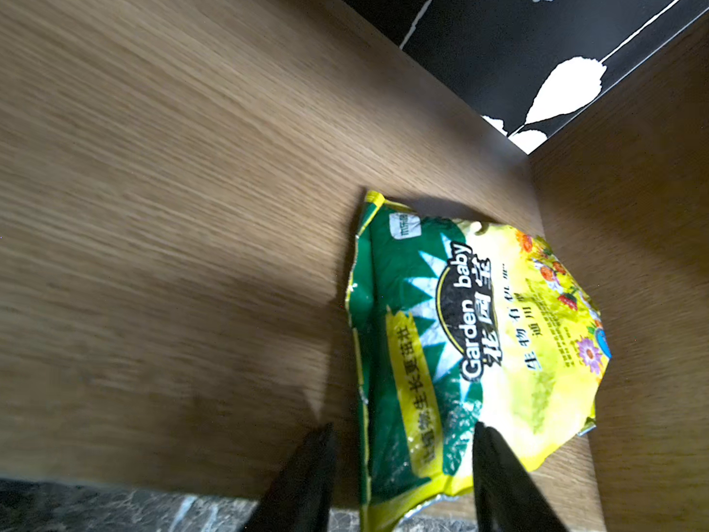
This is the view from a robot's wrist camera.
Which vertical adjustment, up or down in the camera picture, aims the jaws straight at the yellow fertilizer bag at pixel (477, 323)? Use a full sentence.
The gripper, to aim squarely at the yellow fertilizer bag, must move in the image up.
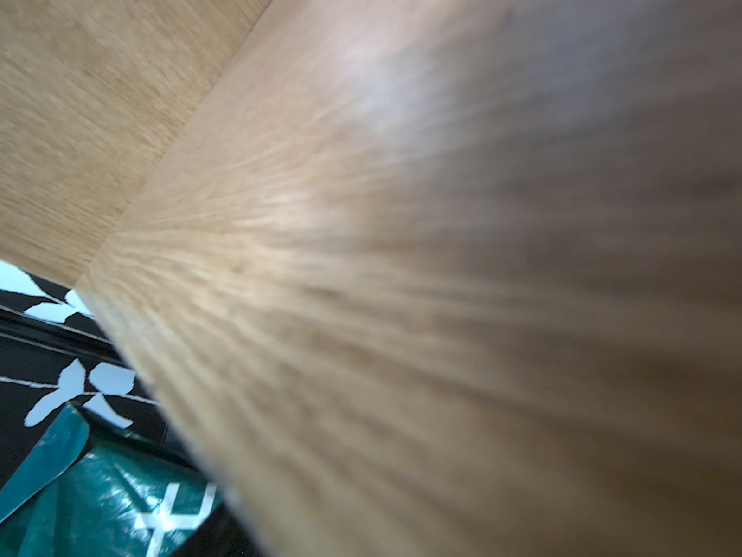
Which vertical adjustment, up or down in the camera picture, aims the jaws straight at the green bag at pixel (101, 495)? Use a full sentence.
The gripper, to aim squarely at the green bag, must move in the image down.
